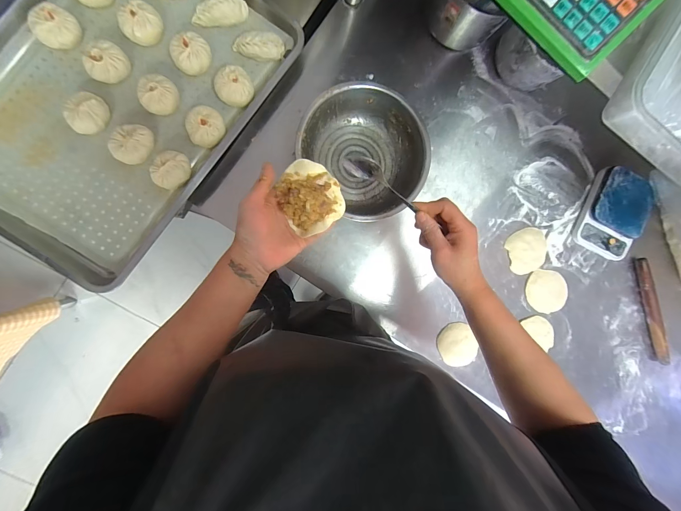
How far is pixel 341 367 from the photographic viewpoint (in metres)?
0.287

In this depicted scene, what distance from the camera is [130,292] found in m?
1.376

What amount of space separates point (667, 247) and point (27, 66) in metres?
1.360

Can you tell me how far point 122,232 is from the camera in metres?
0.568

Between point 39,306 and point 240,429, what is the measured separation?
1.163 m

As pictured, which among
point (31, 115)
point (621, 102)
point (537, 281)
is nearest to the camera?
point (621, 102)

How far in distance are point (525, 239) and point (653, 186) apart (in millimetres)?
273

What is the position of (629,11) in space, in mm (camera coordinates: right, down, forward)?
(325, -275, 354)

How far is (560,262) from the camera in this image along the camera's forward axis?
701 mm

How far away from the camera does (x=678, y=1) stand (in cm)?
38.9

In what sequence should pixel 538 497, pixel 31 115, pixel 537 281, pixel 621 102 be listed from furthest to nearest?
1. pixel 537 281
2. pixel 31 115
3. pixel 621 102
4. pixel 538 497

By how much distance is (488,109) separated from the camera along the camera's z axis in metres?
0.665

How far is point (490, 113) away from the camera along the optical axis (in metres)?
0.663

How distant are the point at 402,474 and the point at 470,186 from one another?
0.593m

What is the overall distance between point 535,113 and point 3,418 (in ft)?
6.717

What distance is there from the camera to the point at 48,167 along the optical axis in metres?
0.551

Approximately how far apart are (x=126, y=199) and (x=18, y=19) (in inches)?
12.56

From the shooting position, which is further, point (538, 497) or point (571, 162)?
point (571, 162)

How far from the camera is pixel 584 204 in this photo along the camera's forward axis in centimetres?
69.6

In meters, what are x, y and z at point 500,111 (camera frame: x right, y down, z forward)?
(0.339, -0.306, 0.666)

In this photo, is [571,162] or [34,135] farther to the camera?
[571,162]

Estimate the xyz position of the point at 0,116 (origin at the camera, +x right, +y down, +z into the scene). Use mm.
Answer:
(-577, -235, 533)

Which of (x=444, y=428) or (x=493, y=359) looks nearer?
(x=444, y=428)
